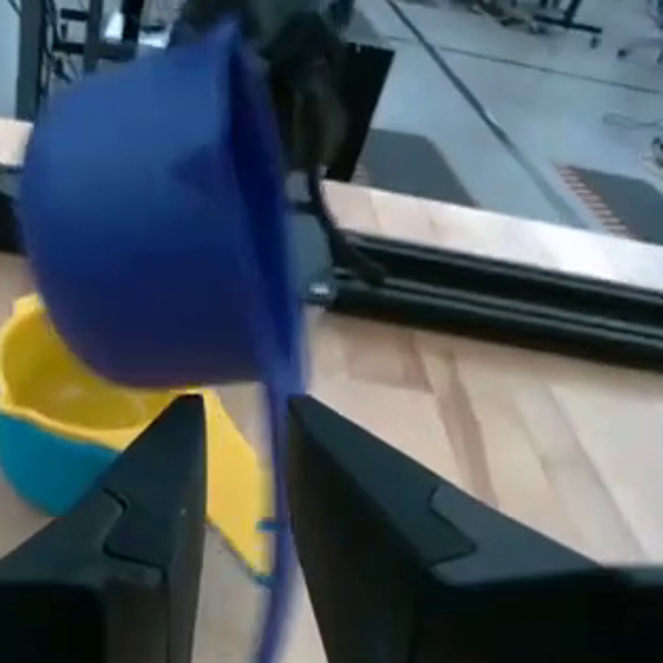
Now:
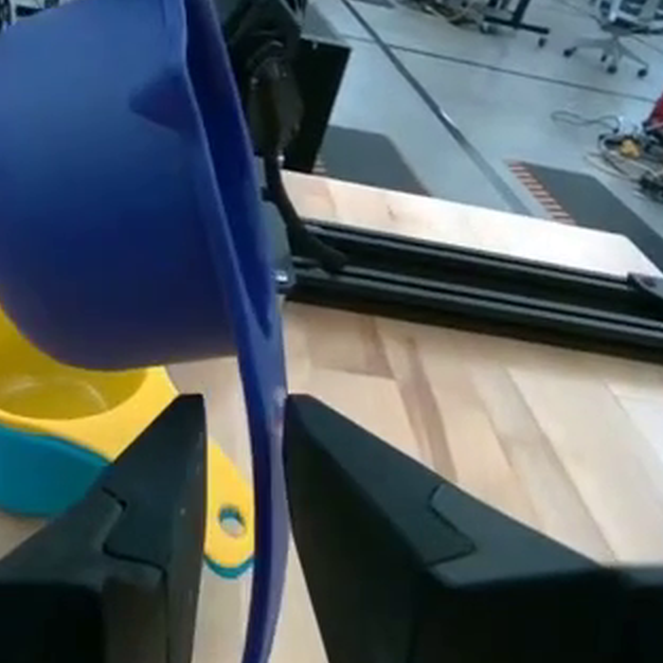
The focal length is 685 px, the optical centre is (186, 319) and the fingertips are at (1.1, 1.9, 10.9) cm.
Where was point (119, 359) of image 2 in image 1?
[159, 377]
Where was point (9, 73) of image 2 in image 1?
[72, 135]
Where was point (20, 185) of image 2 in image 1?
[77, 231]
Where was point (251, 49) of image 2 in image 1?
[296, 67]
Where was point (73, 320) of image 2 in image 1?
[123, 349]
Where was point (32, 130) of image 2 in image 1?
[88, 176]
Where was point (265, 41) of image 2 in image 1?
[311, 59]
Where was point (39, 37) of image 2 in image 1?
[97, 99]
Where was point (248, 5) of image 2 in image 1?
[296, 23]
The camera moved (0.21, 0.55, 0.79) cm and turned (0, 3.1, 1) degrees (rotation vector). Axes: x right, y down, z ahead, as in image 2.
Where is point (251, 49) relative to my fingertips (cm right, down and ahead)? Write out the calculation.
In image 1: (296, 67)
Lens distortion: small
Corrected for the turn = (296, 67) rotated by (0, -3.1, -1) degrees = (254, 67)
Parallax in y = 67 - 49 = 18 px
Pixels from centre = 67 - 319 = -252 px
Depth = (focal length * move down - pixels from centre * move ahead) / parallax = (685 * 0.55 - (-252) * 0.79) / 18 = (376.75 - (-199.08)) / 18 = 575.83 / 18 = 32.0 cm
Right of the camera = (x - centre x) * depth / focal length = (251 - 186) * 32.0 / 685 = 3.0 cm
Down from the camera = (y - centre y) * depth / focal length = (49 - 319) * 32.0 / 685 = -12.6 cm
Offset = (right, down, depth) - fingertips = (3.0, -12.6, 32.0) - (1.1, 1.9, 10.9) = (1.9, -14.5, 21.1) cm
Between the fingers? no
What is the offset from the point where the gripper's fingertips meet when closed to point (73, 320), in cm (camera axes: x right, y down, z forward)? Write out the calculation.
In image 1: (123, 349)
Lens distortion: small
Corrected for the turn = (123, 349) rotated by (0, -3.1, -1) degrees = (86, 351)
Parallax in y = 351 - 320 = 31 px
Pixels from centre = 351 - 319 = 32 px
Depth = (focal length * move down - pixels from centre * move ahead) / parallax = (685 * 0.55 - 32 * 0.79) / 31 = (376.75 - 25.28) / 31 = 351.47 / 31 = 11.3 cm
Right of the camera = (x - centre x) * depth / focal length = (73 - 186) * 11.3 / 685 = -1.9 cm
Down from the camera = (y - centre y) * depth / focal length = (320 - 319) * 11.3 / 685 = 0.0 cm
Offset = (right, down, depth) - fingertips = (-1.9, 0.0, 11.3) - (1.1, 1.9, 10.9) = (-3.0, -1.9, 0.4) cm
Between the fingers? maybe
